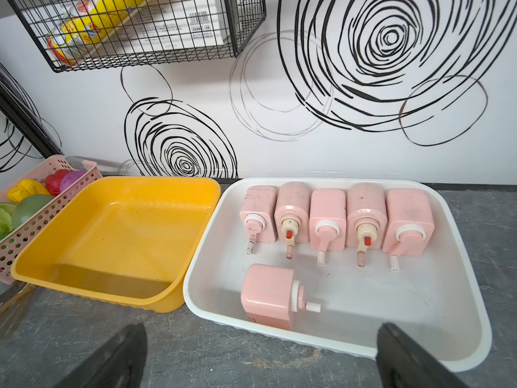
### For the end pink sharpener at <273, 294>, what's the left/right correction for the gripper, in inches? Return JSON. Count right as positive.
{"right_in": 0.6}

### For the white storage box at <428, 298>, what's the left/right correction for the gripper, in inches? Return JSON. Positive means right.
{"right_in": 8.9}

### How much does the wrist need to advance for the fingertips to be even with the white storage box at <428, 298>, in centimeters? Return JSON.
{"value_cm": 17.4}

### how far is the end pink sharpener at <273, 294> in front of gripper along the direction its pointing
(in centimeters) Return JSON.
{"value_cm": 15.1}

